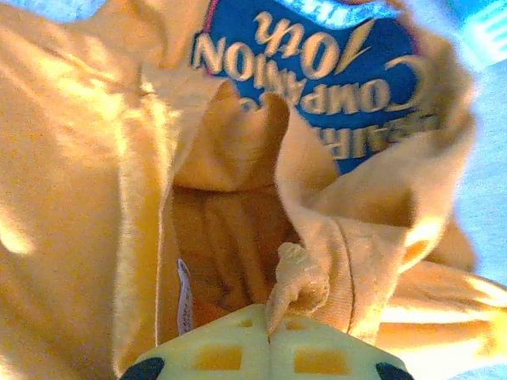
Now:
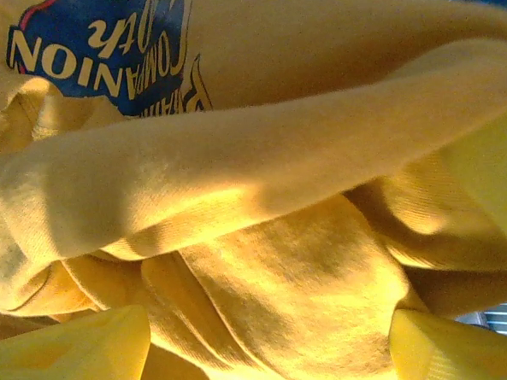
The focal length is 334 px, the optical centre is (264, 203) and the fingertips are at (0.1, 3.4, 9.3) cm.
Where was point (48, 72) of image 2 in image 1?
[233, 73]
